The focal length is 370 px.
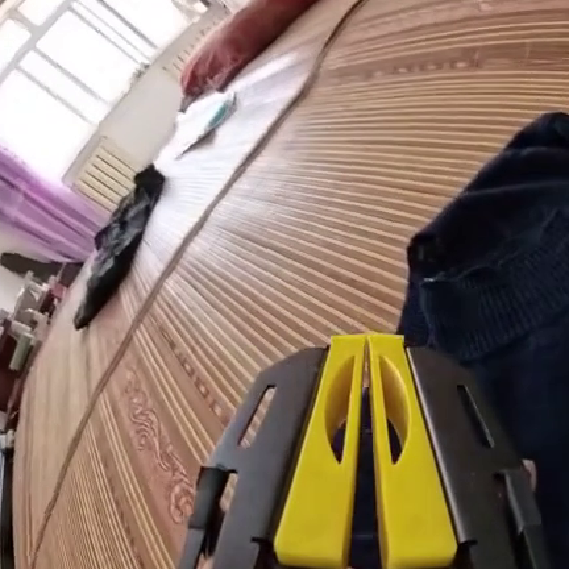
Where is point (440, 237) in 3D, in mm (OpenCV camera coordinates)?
(135, -44, 307)

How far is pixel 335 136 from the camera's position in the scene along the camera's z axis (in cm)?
56.8

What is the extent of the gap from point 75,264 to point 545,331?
18.668ft

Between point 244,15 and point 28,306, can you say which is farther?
point 28,306

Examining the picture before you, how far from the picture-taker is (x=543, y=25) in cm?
34.9

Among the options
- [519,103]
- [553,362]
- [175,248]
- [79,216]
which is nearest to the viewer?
[553,362]

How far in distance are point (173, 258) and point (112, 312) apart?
12.51 inches

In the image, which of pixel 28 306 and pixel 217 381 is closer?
pixel 217 381

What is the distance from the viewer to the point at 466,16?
0.461 meters

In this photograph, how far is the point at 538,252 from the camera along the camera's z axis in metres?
0.240

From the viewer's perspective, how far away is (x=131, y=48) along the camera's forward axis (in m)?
4.531

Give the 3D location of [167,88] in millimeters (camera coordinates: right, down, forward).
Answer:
(-1673, -2686, 4761)

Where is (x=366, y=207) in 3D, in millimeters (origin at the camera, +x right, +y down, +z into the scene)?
(93, -91, 423)

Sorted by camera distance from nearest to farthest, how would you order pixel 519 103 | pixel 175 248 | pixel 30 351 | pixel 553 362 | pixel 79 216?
pixel 553 362, pixel 519 103, pixel 175 248, pixel 30 351, pixel 79 216

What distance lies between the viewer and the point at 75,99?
4445 millimetres

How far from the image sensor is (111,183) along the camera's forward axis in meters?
4.940

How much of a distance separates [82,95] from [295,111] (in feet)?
17.082

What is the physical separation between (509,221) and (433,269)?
7.8 centimetres

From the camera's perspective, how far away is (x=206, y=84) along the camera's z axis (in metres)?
1.478

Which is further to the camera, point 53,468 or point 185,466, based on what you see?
point 53,468

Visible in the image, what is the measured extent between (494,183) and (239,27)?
1.357 metres

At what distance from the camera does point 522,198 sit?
27.1 cm

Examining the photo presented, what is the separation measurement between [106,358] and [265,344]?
55.4cm
